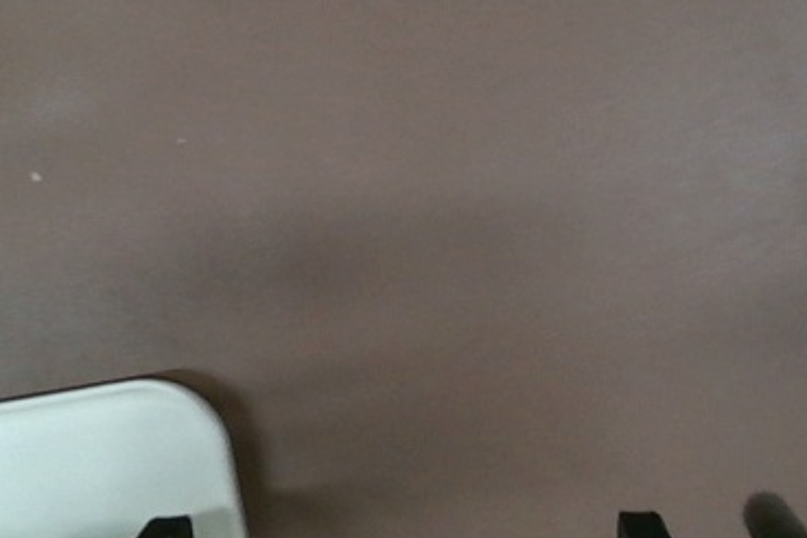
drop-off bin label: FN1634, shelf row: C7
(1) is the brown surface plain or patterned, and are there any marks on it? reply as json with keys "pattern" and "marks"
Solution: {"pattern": "plain", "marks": "a couple of tiny pale specks"}
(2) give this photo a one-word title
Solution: tabletop
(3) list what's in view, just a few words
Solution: brown surface, white rounded-corner object, dark gripper tips
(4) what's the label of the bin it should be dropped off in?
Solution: it should go in the bin labelled FN1634.
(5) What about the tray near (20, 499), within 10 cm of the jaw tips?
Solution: Nope
